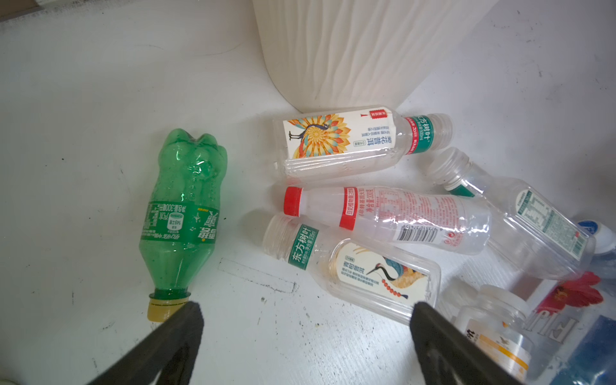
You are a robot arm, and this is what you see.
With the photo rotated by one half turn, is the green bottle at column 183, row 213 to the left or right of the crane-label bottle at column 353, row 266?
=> right
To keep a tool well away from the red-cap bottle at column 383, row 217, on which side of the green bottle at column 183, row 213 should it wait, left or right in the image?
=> left
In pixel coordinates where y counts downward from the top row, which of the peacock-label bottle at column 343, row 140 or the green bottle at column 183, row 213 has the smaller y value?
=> the peacock-label bottle
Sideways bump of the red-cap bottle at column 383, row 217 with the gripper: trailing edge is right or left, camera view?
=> left
